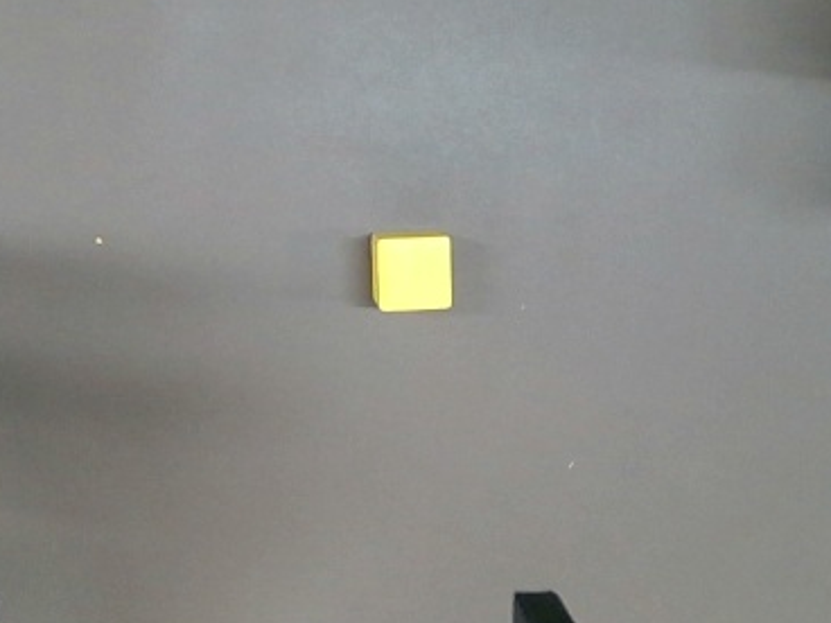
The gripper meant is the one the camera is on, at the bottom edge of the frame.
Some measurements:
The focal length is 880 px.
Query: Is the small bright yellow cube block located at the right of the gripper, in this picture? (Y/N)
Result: Y
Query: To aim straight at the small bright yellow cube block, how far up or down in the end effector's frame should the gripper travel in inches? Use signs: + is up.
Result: +0.8
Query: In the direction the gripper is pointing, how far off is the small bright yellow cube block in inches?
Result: 16.8
